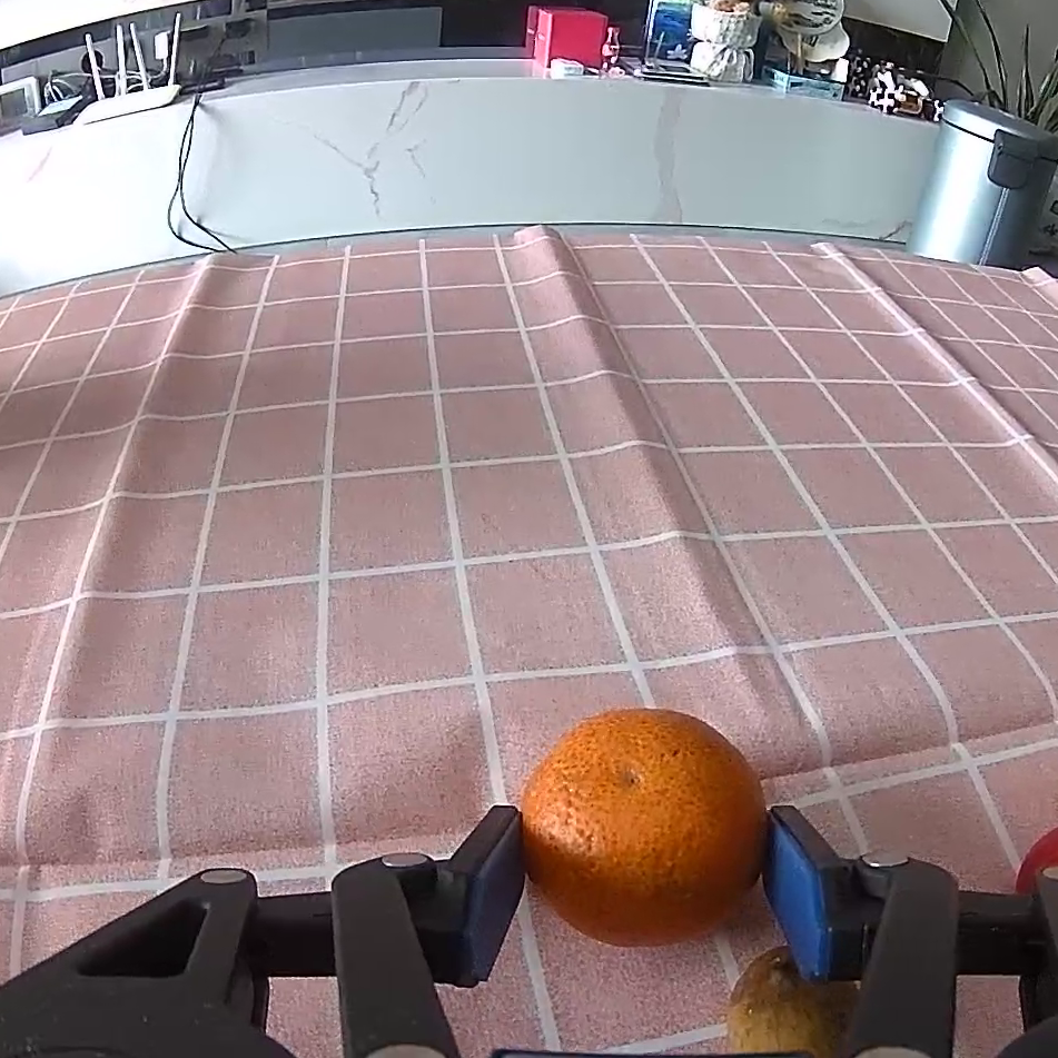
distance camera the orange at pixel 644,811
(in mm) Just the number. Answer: 130
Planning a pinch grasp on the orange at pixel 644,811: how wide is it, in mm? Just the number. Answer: 40
